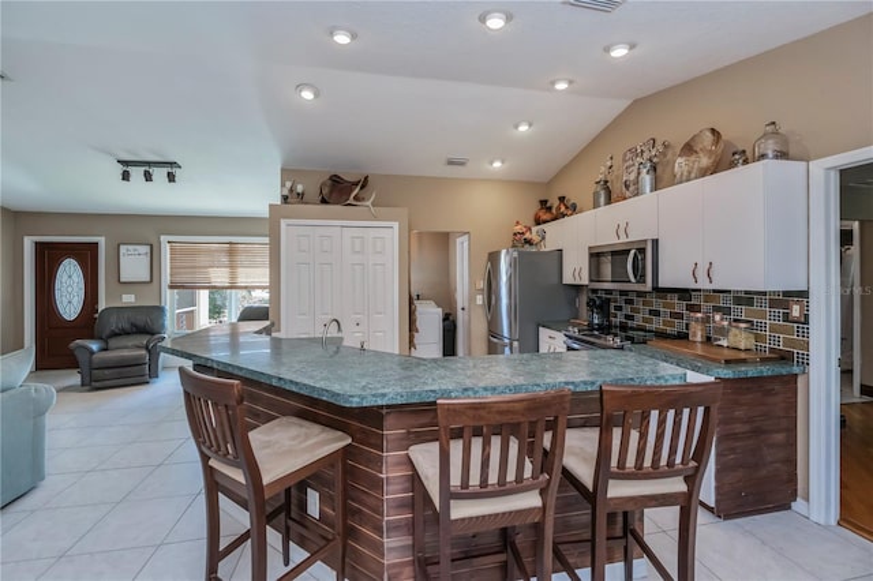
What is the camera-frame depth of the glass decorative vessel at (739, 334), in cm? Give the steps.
Edges: (741, 321), (741, 350)
Physical size across the view: about 18.9 cm
Size in pixels = 350 - 321 = 29 px
Focal length: about 420 px
Depth = focal length * physical size / size in pixels = 420 * 18.9 / 29 = 273.7 cm
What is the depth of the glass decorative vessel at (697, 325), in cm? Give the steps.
Edges: (697, 312), (697, 343)
Physical size across the view: about 22.7 cm
Size in pixels = 343 - 312 = 31 px
Depth = focal length * physical size / size in pixels = 420 * 22.7 / 31 = 307.5 cm
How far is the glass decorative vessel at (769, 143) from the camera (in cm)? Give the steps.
Edges: (771, 120), (771, 159)
Physical size across the view: about 22.7 cm
Size in pixels = 159 - 120 = 39 px
Depth = focal length * physical size / size in pixels = 420 * 22.7 / 39 = 244.5 cm
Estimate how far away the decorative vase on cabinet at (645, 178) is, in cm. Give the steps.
Edges: (647, 161), (646, 194)
Physical size across the view: about 26.6 cm
Size in pixels = sqrt((647 - 646)^2 + (194 - 161)^2) = 33 px
Depth = focal length * physical size / size in pixels = 420 * 26.6 / 33 = 338.5 cm
